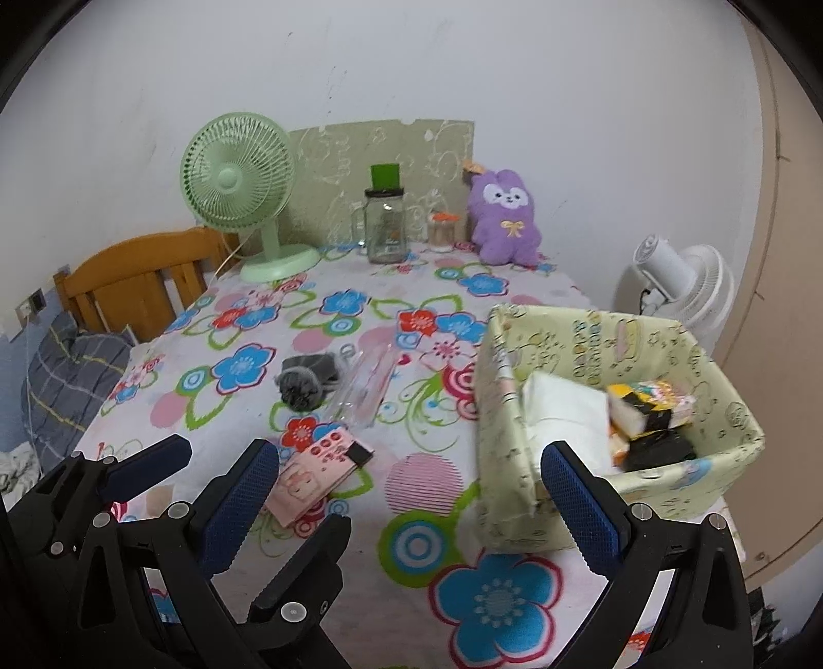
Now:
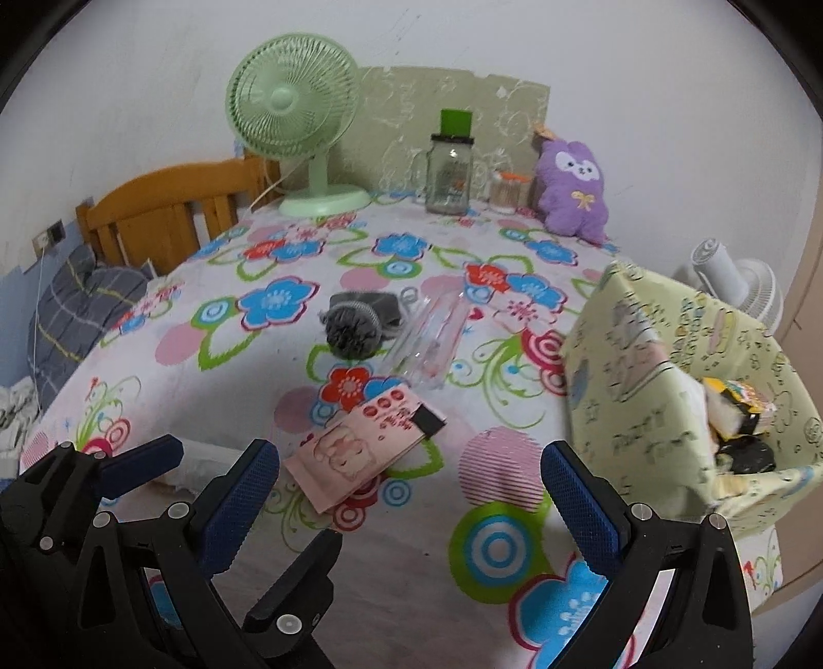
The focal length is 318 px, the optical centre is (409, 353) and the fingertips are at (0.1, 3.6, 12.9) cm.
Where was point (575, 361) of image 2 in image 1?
[478, 392]
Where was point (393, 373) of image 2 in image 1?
[334, 419]
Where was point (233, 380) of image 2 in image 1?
[215, 436]
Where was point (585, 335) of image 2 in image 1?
[480, 370]
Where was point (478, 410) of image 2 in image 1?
[401, 441]
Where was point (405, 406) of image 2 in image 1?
[341, 444]
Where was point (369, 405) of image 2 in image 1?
[315, 446]
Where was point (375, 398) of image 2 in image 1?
[319, 440]
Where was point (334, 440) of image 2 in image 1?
[290, 474]
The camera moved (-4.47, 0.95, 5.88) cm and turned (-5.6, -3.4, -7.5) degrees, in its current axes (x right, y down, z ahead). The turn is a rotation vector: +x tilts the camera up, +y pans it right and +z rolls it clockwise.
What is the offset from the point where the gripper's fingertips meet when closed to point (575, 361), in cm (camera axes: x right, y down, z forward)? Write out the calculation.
In image 1: (478, 392)
Lens distortion: too large to triangulate
Estimated depth ≈ 19.4 cm
Right of the camera ≈ 11.3 cm
Down from the camera ≈ 0.6 cm
From the fingertips = (right, down, depth) - fingertips = (11.3, 0.6, 19.4) - (0.1, 3.6, 12.9) = (11.2, -3.0, 6.5) cm
If I closed now, would that point be between the fingertips? no
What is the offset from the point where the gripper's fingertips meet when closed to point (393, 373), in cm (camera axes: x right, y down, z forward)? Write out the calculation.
In image 1: (334, 419)
Lens distortion: too large to triangulate
Estimated depth ≈ 22.3 cm
Right of the camera = (x - centre x) × depth / focal length = (393 - 409) × 22.3 / 318 = -1.1 cm
Down from the camera = (y - centre y) × depth / focal length = (373 - 353) × 22.3 / 318 = 1.4 cm
From the fingertips = (right, down, depth) - fingertips = (-1.1, 1.4, 22.3) - (0.1, 3.6, 12.9) = (-1.2, -2.2, 9.4) cm
If I closed now, would that point be between the fingertips? no
